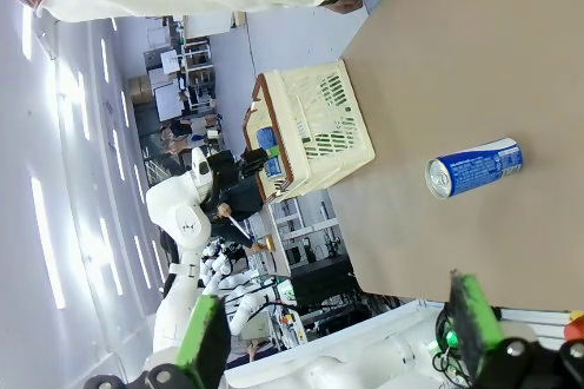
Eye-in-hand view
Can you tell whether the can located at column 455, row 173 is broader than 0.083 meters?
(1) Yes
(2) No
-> (2) No
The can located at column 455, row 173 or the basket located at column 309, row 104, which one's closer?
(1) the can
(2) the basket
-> (1) the can
